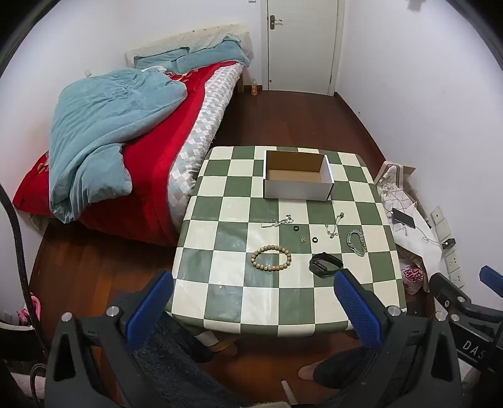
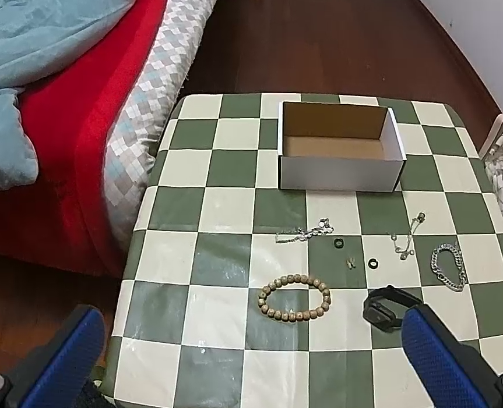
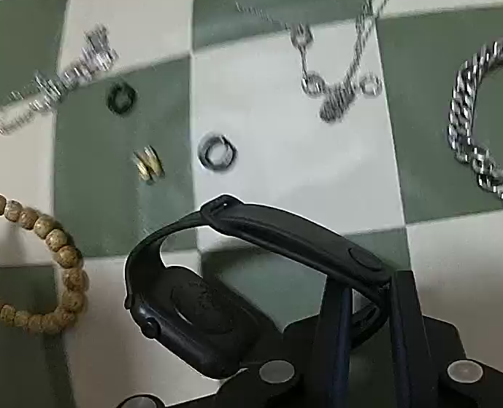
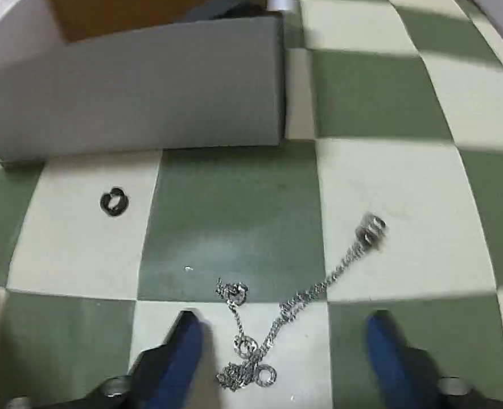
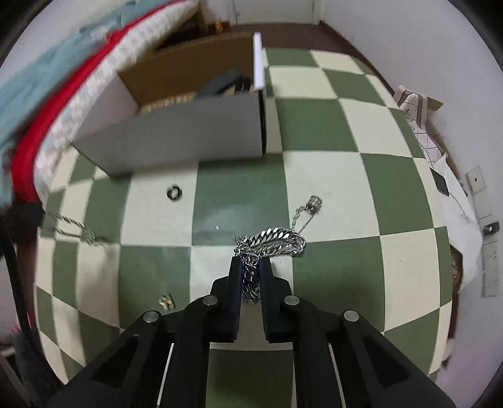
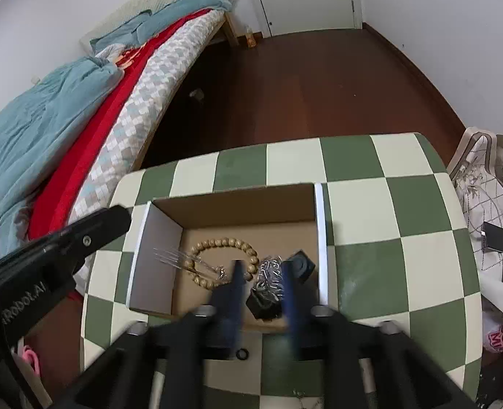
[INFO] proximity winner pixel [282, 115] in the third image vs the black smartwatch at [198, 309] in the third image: The black smartwatch at [198, 309] in the third image.
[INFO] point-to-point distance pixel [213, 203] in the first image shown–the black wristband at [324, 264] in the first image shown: 33 cm.
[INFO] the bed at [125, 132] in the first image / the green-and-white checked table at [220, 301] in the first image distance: 68 cm.
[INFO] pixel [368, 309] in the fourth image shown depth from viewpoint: 12 cm.
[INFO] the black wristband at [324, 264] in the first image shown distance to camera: 41 cm.
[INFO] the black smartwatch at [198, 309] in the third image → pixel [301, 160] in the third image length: 7 cm.
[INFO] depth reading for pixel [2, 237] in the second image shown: 69 cm.
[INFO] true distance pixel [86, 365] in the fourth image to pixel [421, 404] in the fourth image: 12 cm.
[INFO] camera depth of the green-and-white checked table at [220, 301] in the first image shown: 37 cm.
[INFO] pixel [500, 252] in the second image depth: 45 cm.
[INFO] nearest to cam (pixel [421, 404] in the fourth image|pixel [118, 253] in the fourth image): Pixel [421, 404] in the fourth image.
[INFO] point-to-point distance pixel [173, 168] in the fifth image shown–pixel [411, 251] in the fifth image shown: 23 cm.
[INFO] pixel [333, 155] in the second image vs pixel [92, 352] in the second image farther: Pixel [333, 155] in the second image.
